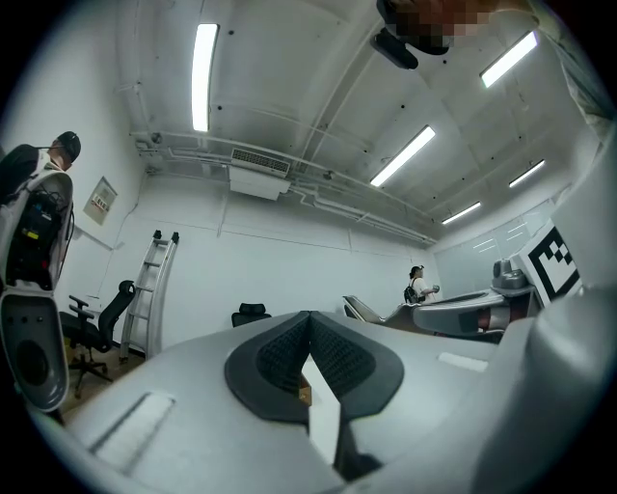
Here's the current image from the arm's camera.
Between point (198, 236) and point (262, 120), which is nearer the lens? Point (262, 120)
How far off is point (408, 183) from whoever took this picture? 15.1 feet
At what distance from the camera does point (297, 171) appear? 12.3 feet
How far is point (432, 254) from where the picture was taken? 21.8 feet
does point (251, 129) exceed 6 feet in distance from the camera Yes
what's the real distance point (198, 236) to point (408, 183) 22.7 feet
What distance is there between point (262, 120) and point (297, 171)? 5.2 feet
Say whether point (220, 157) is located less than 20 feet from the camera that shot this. Yes
